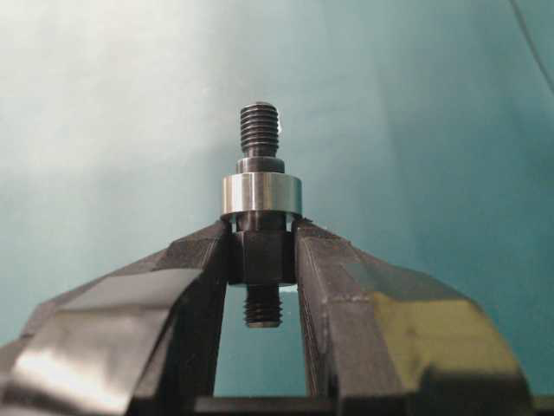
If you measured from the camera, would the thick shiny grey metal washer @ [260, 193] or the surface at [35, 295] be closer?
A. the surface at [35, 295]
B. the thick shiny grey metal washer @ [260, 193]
B. the thick shiny grey metal washer @ [260, 193]
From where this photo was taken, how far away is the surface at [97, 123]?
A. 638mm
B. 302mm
B. 302mm
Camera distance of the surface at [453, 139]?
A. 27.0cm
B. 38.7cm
A. 27.0cm
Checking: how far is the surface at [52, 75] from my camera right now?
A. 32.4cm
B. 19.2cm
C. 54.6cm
A. 32.4cm
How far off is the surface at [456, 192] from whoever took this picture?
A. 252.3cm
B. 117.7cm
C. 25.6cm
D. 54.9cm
C. 25.6cm
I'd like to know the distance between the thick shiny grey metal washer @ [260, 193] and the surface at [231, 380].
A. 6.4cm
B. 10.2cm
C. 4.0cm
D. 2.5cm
B. 10.2cm
